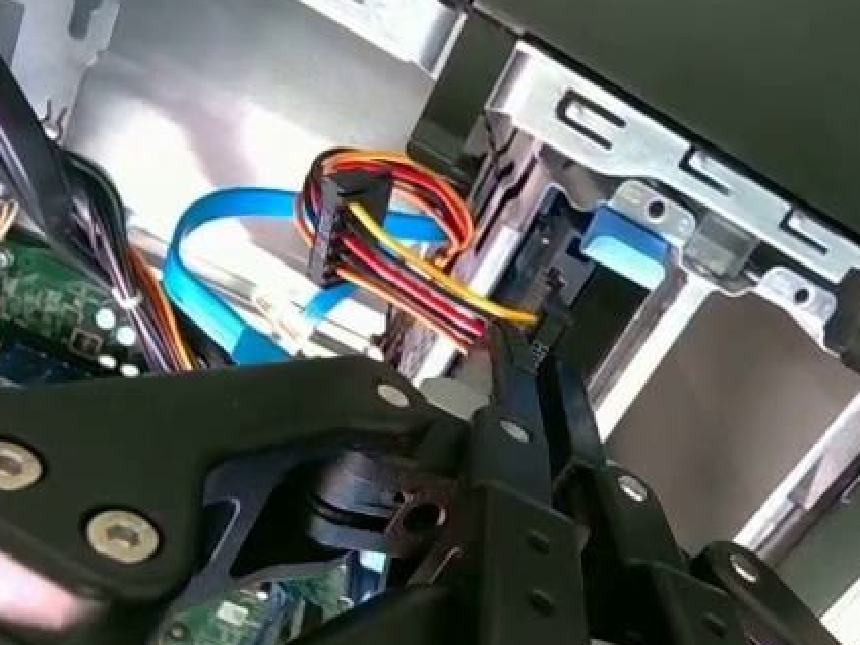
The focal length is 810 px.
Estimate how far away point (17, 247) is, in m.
0.302
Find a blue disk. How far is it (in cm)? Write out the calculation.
Pixel: (631, 230)
Opposite edges: (588, 225), (663, 270)
Size in pixels = sqrt((663 - 588)**2 + (270 - 225)**2) = 87 px
Actual size ~ 1.7 cm
Distance from the camera = focal length * actual size / size in pixels = 810 * 1.7 / 87 = 15.8 cm
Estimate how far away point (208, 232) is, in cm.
31.3
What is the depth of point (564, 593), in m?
0.089
